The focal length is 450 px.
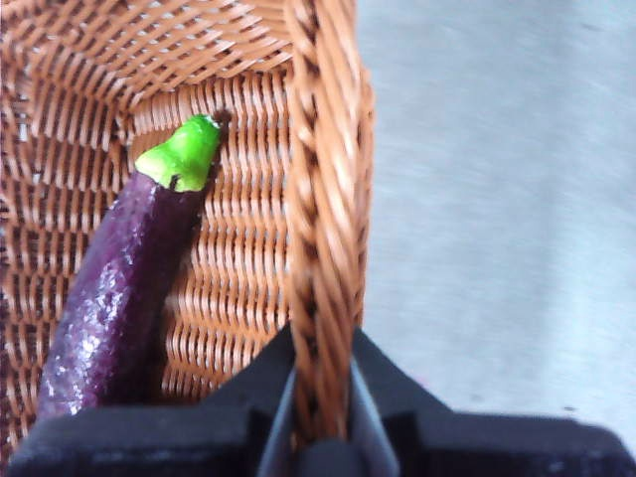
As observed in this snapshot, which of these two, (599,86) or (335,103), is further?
(599,86)

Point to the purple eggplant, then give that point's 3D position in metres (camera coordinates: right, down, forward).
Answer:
(120, 288), at (-0.085, 0.021, 0.186)

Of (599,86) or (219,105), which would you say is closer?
(219,105)

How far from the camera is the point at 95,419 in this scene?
0.055m

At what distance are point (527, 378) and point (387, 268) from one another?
111 mm

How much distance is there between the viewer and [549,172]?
0.292m

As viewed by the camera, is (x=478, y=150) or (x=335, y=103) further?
(x=478, y=150)

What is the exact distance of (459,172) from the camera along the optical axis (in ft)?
1.017

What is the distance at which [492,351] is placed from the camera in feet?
0.950

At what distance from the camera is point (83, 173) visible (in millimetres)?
224

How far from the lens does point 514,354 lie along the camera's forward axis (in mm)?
286

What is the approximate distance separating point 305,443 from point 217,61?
0.517 feet

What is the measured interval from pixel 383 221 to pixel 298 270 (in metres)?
0.231

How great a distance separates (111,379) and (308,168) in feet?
0.479

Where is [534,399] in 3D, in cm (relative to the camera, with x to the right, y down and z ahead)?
(12.9, 10.1, 27.9)

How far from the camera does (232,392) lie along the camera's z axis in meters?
0.084

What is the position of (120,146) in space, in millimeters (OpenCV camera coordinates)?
(-107, -47, 236)

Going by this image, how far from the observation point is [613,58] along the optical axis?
0.946 feet
